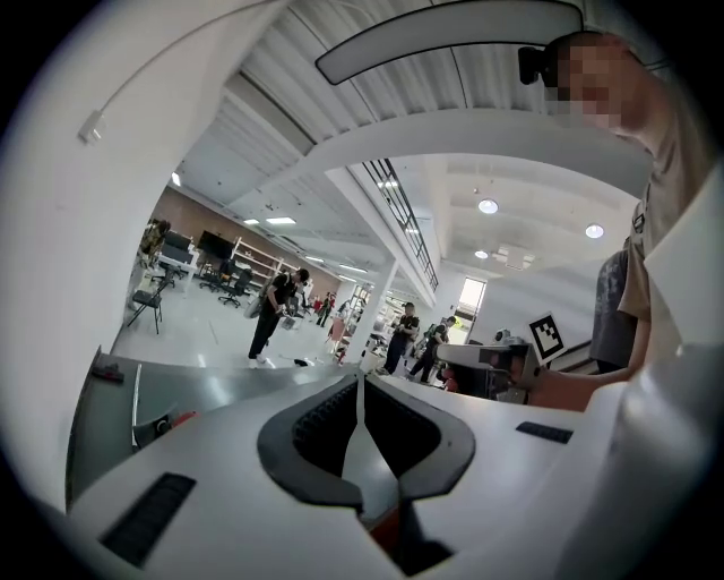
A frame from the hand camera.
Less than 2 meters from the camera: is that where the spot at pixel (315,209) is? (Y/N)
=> N.
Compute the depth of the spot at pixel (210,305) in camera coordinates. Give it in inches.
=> 137.9 inches or so.
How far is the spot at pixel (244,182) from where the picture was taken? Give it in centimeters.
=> About 285.0 centimeters.
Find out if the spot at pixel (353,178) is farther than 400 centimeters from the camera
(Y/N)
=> N.
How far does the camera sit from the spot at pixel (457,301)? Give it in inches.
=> Maybe 291.8 inches.
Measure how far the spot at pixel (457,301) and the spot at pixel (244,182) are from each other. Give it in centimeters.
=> 878.2 centimeters
